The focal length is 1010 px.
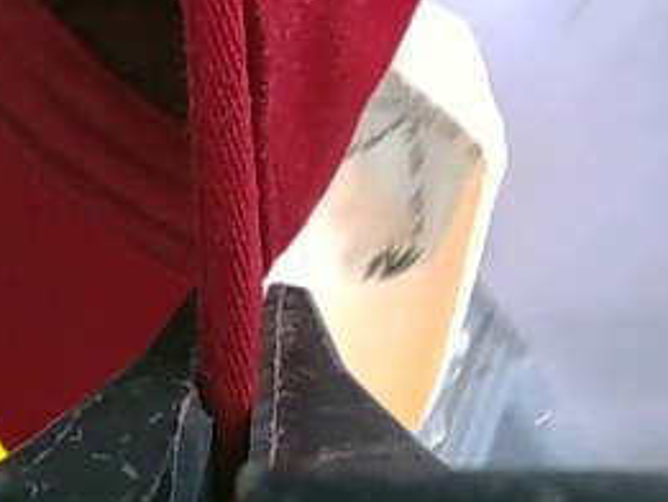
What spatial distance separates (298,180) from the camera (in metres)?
0.14

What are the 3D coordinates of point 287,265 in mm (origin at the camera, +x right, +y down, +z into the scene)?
(-25, 7, 550)

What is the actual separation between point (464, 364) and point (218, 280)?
0.63m

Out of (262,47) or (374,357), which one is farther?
(374,357)

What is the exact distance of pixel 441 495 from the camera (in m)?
0.04

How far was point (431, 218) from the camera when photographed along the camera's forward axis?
20.96 inches

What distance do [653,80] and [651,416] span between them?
286mm

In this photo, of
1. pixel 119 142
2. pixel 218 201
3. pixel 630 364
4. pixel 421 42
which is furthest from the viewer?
pixel 630 364

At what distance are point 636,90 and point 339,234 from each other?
203mm

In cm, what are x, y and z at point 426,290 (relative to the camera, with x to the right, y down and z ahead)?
(4.4, 1.9, 49.5)

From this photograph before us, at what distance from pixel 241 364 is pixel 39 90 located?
12.0 centimetres

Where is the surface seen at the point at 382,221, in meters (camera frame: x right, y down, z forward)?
(0.027, -0.017, 0.574)

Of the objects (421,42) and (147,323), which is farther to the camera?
(421,42)

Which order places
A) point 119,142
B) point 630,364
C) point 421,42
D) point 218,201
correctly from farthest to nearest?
point 630,364 > point 421,42 > point 119,142 > point 218,201

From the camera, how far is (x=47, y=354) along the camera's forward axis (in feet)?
0.72

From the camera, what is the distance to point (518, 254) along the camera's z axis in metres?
0.72

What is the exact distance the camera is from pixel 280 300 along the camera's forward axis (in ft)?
0.43

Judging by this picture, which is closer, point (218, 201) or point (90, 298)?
point (218, 201)

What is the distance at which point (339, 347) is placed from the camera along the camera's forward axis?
51.0 cm

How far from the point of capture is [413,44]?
1.598 feet

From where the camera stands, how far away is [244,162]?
0.339 ft

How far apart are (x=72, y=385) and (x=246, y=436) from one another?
121 mm

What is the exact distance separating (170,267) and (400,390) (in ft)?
0.94
